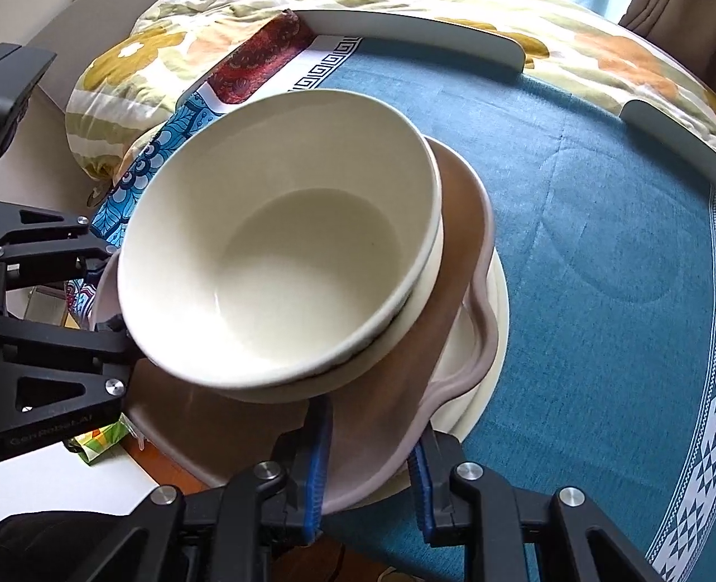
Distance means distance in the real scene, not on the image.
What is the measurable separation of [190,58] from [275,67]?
62.2 centimetres

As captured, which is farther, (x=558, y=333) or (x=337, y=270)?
(x=558, y=333)

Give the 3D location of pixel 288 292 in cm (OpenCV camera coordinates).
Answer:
(-2.8, 0.0, 13.6)

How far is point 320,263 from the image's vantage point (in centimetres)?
13.8

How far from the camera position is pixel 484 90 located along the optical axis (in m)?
0.252

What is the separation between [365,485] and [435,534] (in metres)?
0.026

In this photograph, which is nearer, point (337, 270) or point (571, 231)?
point (337, 270)

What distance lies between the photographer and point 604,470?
13.7 centimetres

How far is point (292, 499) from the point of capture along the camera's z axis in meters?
0.069

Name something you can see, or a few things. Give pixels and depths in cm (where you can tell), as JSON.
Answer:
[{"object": "teal tablecloth", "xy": [615, 229], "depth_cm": 19.0}, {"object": "round cream plate", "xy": [501, 312]}, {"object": "floral quilt", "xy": [576, 15]}]

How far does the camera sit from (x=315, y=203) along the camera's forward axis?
0.148m

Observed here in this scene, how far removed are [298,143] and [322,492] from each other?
131mm

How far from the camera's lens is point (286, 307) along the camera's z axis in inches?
5.24

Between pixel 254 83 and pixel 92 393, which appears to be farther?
pixel 254 83

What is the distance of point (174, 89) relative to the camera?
0.621 metres

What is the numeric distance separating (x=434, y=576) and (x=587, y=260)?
21.1cm

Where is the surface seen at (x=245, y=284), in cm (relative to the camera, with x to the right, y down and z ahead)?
(-4.8, -0.3, 14.1)

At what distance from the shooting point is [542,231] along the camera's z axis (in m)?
0.197
